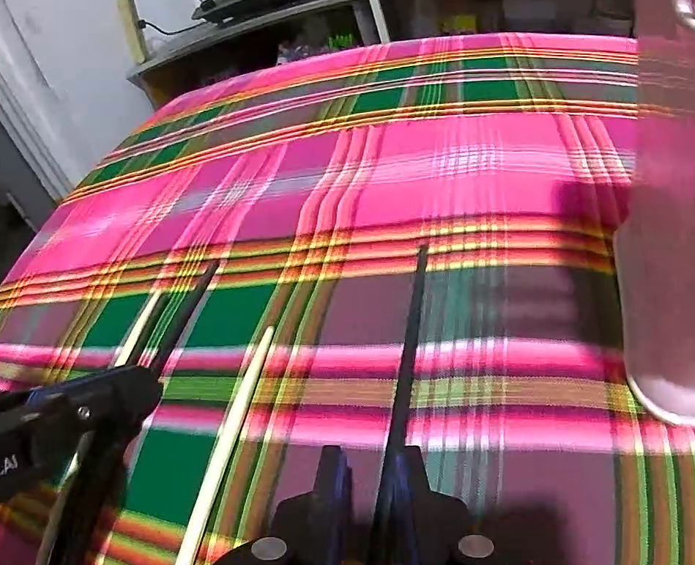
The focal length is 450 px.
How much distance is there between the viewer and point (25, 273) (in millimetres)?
322

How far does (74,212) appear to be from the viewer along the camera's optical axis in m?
0.374

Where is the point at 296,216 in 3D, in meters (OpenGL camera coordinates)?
(-0.027, 0.035, -0.236)

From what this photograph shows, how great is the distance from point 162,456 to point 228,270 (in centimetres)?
9.9

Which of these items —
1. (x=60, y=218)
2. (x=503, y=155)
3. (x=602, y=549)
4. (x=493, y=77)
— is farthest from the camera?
(x=60, y=218)

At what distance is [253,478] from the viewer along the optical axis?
0.138 meters

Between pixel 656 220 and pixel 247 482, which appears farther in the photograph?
pixel 247 482

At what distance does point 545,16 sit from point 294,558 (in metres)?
1.509

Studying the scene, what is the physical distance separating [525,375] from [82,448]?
18.6 centimetres

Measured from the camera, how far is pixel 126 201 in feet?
1.105

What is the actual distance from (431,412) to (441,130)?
0.186 metres

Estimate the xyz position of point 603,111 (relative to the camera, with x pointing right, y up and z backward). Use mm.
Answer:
(161, 116, -242)

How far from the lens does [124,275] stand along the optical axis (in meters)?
0.254

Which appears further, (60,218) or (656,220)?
(60,218)

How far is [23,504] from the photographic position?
157mm

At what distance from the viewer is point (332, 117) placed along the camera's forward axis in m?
0.320

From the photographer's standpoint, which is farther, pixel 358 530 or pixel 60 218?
pixel 60 218

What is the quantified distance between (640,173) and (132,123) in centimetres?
141.6

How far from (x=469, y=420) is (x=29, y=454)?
13.1 centimetres

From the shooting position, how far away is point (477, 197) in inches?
8.08

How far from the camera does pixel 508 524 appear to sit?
10.4cm

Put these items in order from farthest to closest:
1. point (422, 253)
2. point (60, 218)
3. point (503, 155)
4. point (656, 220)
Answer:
point (60, 218), point (503, 155), point (422, 253), point (656, 220)

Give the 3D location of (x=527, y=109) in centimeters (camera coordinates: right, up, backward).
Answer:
(11.3, 11.5, -25.9)
